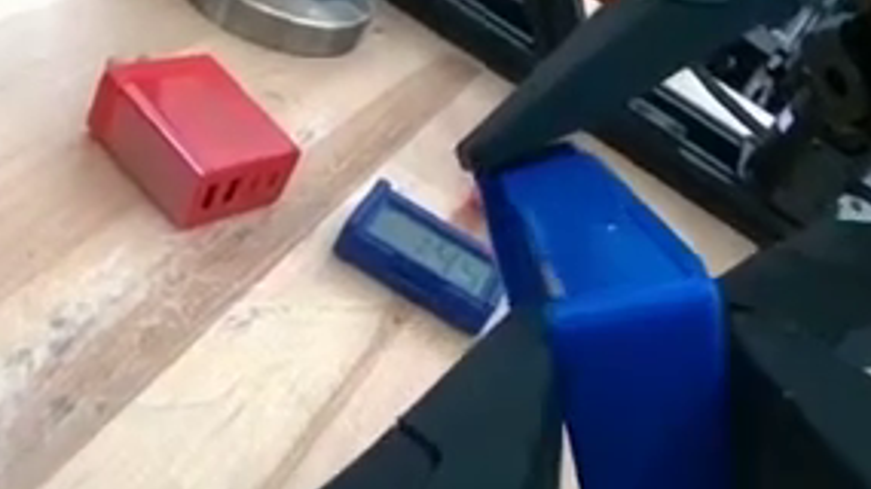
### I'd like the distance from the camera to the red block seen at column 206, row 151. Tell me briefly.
The camera is separated from the red block seen at column 206, row 151 by 32.1 centimetres.

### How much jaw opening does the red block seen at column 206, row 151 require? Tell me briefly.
The red block seen at column 206, row 151 is approximately 6.4 centimetres in width.

